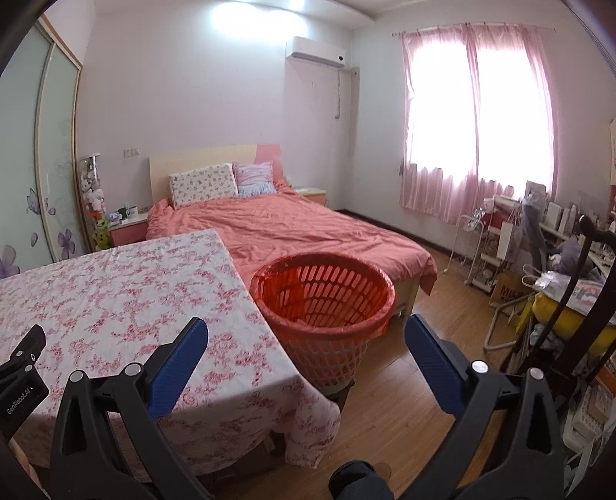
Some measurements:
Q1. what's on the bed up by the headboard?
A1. pillows

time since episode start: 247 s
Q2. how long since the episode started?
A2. It has been 247 s since the episode started.

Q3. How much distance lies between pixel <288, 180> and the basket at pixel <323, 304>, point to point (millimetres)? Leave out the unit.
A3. 2461

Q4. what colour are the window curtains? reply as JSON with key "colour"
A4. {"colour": "pink"}

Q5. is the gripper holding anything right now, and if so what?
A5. nothing, jaws are open and empty

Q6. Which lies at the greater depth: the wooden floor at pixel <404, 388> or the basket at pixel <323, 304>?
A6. wooden floor

